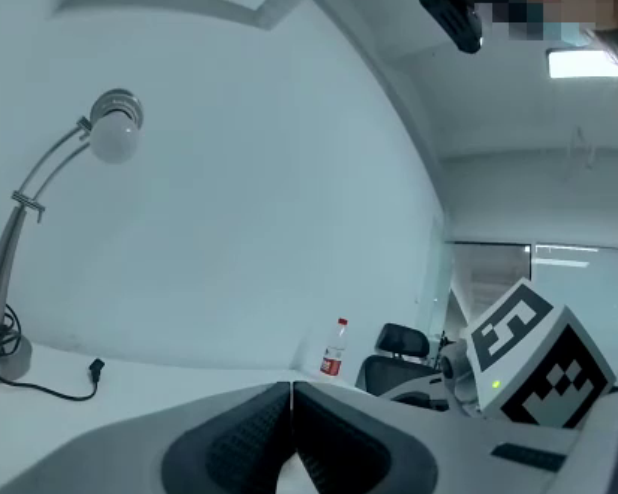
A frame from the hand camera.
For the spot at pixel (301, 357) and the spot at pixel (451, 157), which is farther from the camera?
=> spot at pixel (451, 157)
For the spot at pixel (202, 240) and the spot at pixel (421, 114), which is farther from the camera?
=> spot at pixel (421, 114)
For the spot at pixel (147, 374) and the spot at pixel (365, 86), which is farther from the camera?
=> spot at pixel (365, 86)
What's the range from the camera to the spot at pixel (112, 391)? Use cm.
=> 24.2
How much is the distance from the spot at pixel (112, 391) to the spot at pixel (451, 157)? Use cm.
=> 357.7
